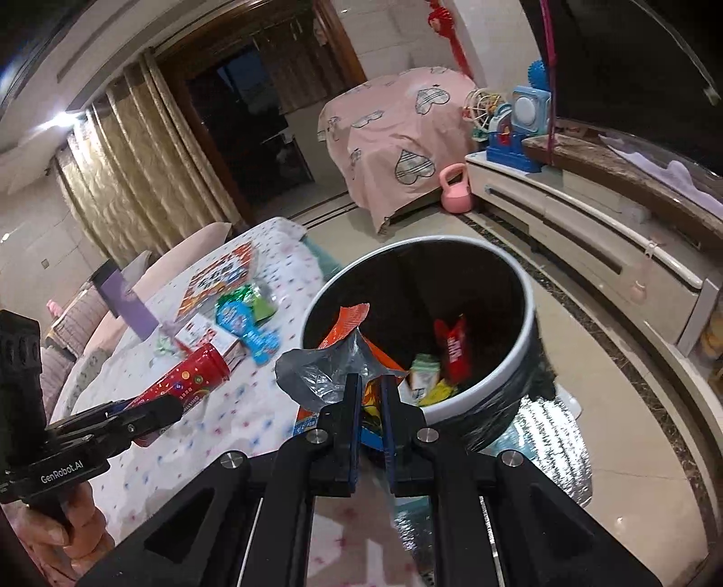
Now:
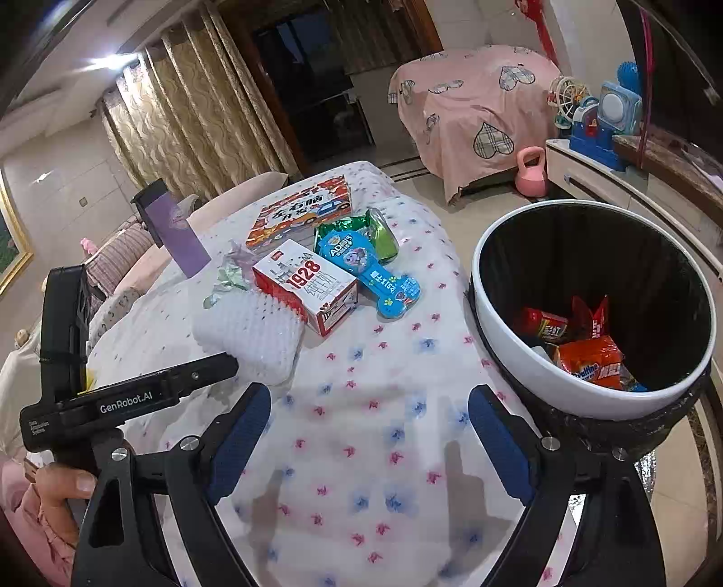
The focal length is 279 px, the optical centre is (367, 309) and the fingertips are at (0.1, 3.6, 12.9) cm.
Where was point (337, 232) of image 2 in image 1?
[229, 302]
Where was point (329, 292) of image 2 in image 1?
[220, 352]
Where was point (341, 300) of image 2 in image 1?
[230, 356]
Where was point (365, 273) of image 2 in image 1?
[245, 334]
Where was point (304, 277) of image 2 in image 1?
[206, 341]
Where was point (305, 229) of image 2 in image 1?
[214, 299]
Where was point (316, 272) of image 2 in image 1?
[213, 337]
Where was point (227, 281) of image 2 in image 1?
[161, 347]
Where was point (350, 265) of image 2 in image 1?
[235, 329]
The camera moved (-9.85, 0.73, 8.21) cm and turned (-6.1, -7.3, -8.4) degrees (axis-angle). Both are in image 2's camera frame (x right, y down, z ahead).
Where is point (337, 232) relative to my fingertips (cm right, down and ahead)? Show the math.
Same point in image 1: (229, 302)
Lens distortion: too large to triangulate
Depth ≈ 25.5 cm
Right of the camera ≈ -2.8 cm
Down from the camera ≈ -7.3 cm
Offset = (right, down, depth) − fingertips = (-2.8, -7.3, 25.5) − (0.1, 3.6, 12.9) = (-2.9, -10.9, 12.6) cm
Is that point where the fingertips would close? no
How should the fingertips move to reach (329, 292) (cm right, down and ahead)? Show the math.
Same point in image 1: (220, 352)
Lens distortion: too large to triangulate
Depth ≈ 21.2 cm
Right of the camera = (x − centre x) × depth / focal length = (329 − 367) × 21.2 / 279 = -2.9 cm
Down from the camera = (y − centre y) × depth / focal length = (292 − 309) × 21.2 / 279 = -1.3 cm
Offset = (right, down, depth) − fingertips = (-2.9, -1.3, 21.2) − (0.1, 3.6, 12.9) = (-3.0, -4.9, 8.3) cm
Is that point where the fingertips would close? no
